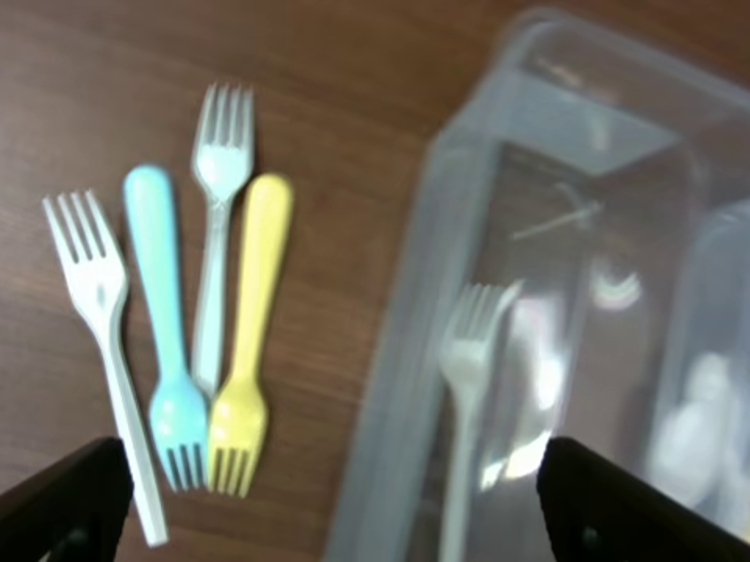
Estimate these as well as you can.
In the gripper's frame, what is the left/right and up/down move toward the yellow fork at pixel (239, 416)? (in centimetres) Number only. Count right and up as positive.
-4.8, -9.4

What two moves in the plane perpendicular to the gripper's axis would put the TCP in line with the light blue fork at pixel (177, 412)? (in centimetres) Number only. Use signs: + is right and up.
-7.7, -9.1

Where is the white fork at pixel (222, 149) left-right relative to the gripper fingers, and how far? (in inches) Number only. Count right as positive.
-2.4

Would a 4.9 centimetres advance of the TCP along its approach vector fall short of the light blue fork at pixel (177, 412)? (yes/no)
Yes.

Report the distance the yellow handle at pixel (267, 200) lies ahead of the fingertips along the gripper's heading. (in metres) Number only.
0.180

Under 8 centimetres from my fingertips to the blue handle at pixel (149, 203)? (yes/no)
No.

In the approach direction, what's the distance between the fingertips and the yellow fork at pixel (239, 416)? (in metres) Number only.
0.121

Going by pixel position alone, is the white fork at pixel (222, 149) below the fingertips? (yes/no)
No.

